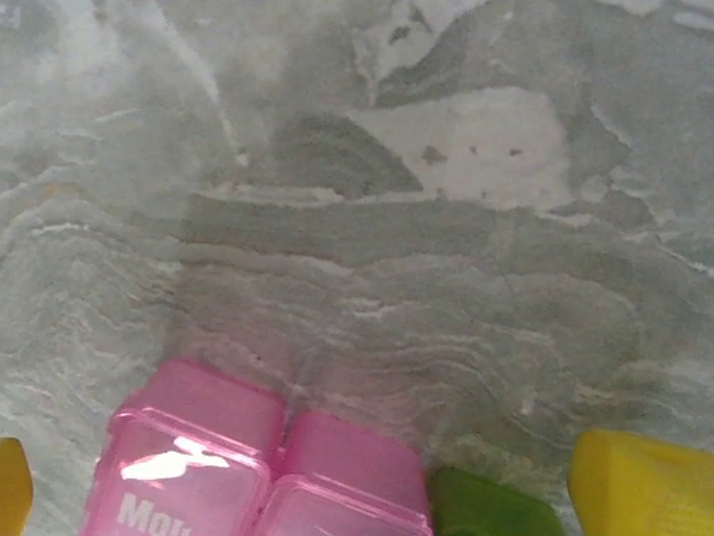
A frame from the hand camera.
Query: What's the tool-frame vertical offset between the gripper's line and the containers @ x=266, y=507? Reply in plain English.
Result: The vertical component of the containers @ x=266, y=507's offset from the gripper axis, in the wrist image, is 1.0 cm down.
